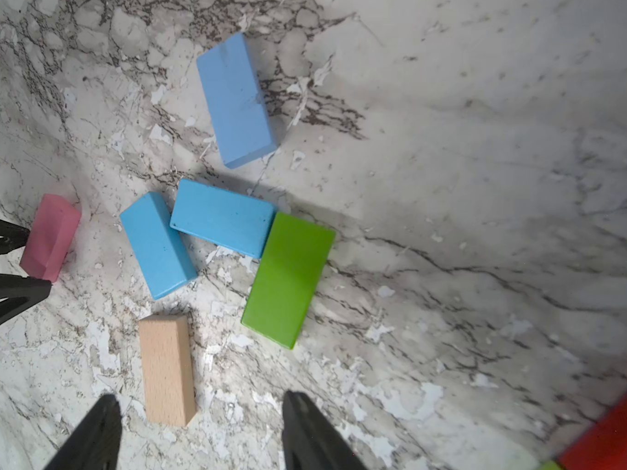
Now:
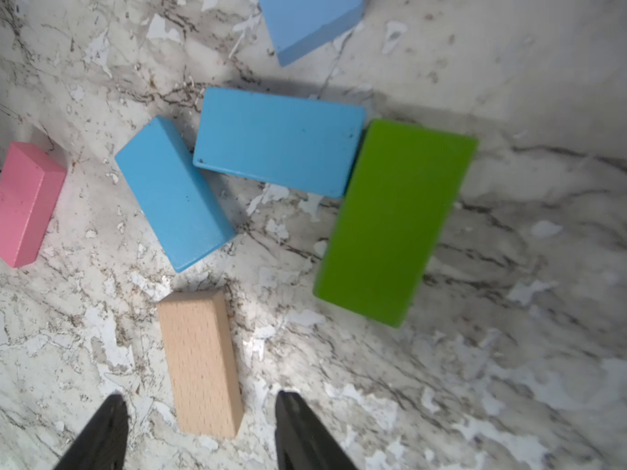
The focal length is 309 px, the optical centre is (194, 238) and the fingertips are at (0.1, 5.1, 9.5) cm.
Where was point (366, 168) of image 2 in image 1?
[273, 242]
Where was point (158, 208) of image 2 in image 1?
[144, 253]
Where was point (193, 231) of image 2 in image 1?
[165, 272]
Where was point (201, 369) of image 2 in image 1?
[165, 372]
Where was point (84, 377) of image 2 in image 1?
[81, 377]
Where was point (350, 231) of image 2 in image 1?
[264, 281]
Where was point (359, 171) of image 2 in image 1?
[269, 243]
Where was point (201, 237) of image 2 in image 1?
[171, 276]
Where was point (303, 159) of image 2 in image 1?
[236, 232]
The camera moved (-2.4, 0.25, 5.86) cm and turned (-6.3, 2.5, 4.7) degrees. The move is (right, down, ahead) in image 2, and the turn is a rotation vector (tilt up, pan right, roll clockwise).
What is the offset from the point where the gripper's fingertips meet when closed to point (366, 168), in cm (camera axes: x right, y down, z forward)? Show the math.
Match in image 1: (273, 242)
Lens distortion: small
With the camera's turn undone = (273, 242) rotated by (6.3, -2.5, -4.7) degrees = (258, 202)
Shift in x = 258 - 366 = -108 px
Pixels from centre = 258 - 194 = 64 px
Depth = (focal length × move right - pixels from centre × move ahead) / shift = (309 × (-2.4) - 64 × 5.86) / (-108) = (-741.6 - 375.04) / (-108) = -1116.64 / (-108) = 10.3 cm
Right of the camera ≈ 5.7 cm
Down from the camera ≈ -2.2 cm
Offset = (right, down, depth) - fingertips = (5.7, -2.2, 10.3) - (0.1, 5.1, 9.5) = (5.6, -7.3, 0.8) cm
If I closed now, would that point be between the fingertips? no
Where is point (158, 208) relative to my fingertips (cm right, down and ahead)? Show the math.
Match in image 1: (144, 253)
Lens distortion: small
With the camera's turn undone = (144, 253) rotated by (6.3, -2.5, -4.7) degrees = (130, 224)
Shift in x = 130 - 158 = -28 px
Pixels from centre = 130 - 194 = -64 px
Depth = (focal length × move right - pixels from centre × move ahead) / shift = (309 × (-2.4) - (-64) × 5.86) / (-28) = (-741.6 - (-375.04)) / (-28) = -366.56 / (-28) = 13.1 cm
Right of the camera = (x - centre x) × depth / focal length = (158 - 194) × 13.1 / 309 = -1.5 cm
Down from the camera = (y - centre y) × depth / focal length = (208 - 238) × 13.1 / 309 = -1.3 cm
Offset = (right, down, depth) - fingertips = (-1.5, -1.3, 13.1) - (0.1, 5.1, 9.5) = (-1.6, -6.4, 3.6) cm
If I closed now, would that point be between the fingertips? no
